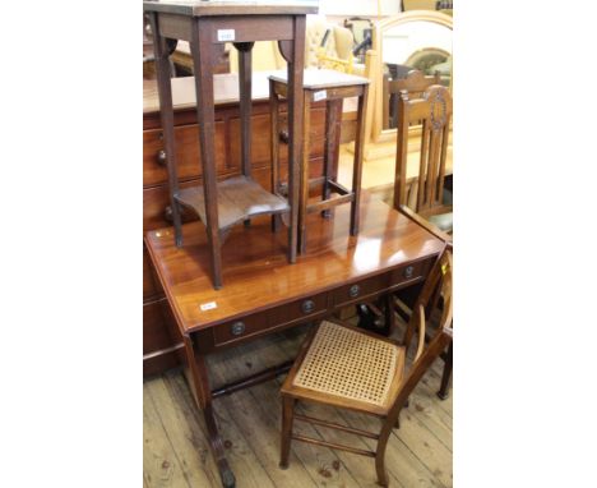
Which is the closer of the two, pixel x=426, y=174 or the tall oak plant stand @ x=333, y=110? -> the tall oak plant stand @ x=333, y=110
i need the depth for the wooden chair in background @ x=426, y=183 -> 2.47 meters
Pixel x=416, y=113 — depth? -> 2.27 meters
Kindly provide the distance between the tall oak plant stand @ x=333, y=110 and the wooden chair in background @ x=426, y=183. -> 0.68 meters
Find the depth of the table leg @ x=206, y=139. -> 1.64 meters
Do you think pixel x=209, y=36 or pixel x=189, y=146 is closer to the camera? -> pixel x=209, y=36
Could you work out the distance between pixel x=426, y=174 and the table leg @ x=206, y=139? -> 1.10 meters
